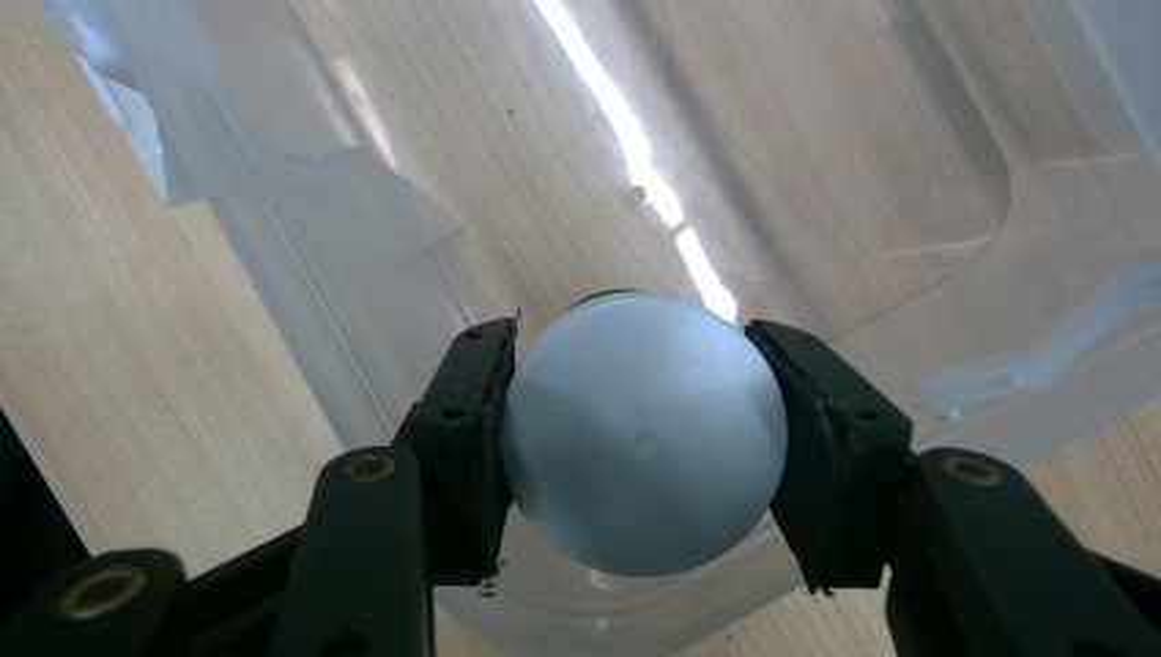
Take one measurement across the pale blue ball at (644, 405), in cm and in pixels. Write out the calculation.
True size ≈ 3.8 cm
Edges: (644, 294), (644, 576)
Size in pixels = 576 − 294 = 282 px
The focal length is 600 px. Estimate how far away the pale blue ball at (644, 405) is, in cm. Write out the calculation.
Distance from the camera = focal length × true size ÷ size in pixels = 600 × 3.8 ÷ 282 = 8.1 cm
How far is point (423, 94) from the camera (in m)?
0.193
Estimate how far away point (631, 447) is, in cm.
7.8
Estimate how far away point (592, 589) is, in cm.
19.5
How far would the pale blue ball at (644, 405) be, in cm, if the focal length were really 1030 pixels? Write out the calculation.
Distance from the camera = focal length × true size ÷ size in pixels = 1030 × 3.8 ÷ 282 = 13.9 cm
